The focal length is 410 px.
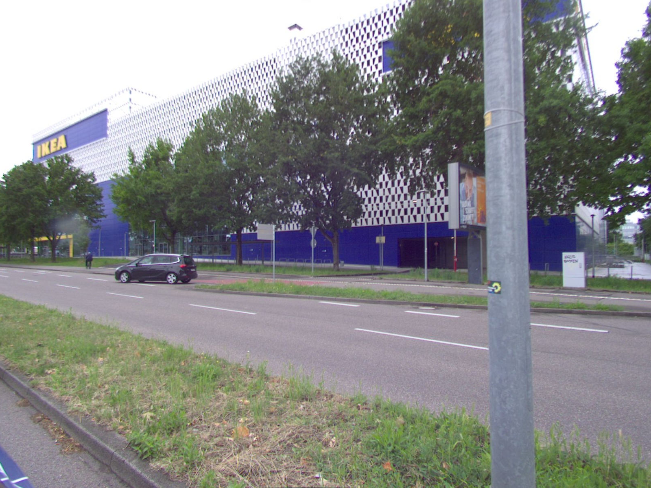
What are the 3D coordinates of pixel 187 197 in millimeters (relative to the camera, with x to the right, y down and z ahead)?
(-12210, -4012, 35333)

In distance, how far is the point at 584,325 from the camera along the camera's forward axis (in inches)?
355

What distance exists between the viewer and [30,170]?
2162 inches

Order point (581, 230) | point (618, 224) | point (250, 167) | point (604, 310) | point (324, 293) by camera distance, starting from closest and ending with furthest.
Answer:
point (604, 310)
point (324, 293)
point (618, 224)
point (250, 167)
point (581, 230)

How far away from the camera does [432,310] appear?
11714 mm

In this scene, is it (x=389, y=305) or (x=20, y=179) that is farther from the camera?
(x=20, y=179)

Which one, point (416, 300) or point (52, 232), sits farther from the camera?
point (52, 232)

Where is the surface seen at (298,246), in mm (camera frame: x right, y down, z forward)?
(-3381, 277, 51197)

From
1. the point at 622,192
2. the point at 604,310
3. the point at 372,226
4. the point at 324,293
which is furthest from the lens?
the point at 372,226

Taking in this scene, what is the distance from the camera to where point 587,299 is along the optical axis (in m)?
13.9

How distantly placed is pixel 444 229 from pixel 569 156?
19.9 m

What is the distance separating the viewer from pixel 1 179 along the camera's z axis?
52.4 meters

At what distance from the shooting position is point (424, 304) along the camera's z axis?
12.7 meters

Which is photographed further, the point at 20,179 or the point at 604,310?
the point at 20,179

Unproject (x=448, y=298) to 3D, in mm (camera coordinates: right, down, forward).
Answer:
(4035, 1756, 13611)

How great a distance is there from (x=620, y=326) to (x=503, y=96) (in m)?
9.23

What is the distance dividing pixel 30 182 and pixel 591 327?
2576 inches

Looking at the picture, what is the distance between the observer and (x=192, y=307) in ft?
37.7

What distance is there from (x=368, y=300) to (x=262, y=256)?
1678 inches

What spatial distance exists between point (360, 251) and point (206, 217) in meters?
17.2

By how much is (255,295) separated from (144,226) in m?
31.8

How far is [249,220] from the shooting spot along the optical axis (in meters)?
36.5

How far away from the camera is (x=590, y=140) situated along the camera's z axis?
20.2 metres
